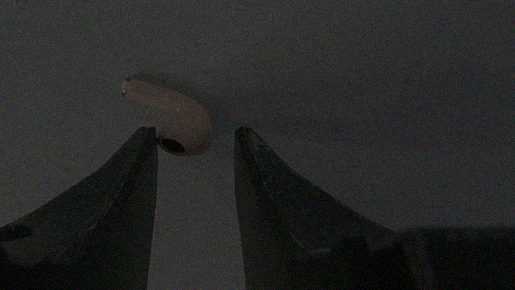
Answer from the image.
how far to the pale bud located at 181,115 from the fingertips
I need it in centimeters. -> Right now, the pale bud located at 181,115 is 1.0 cm from the gripper tips.
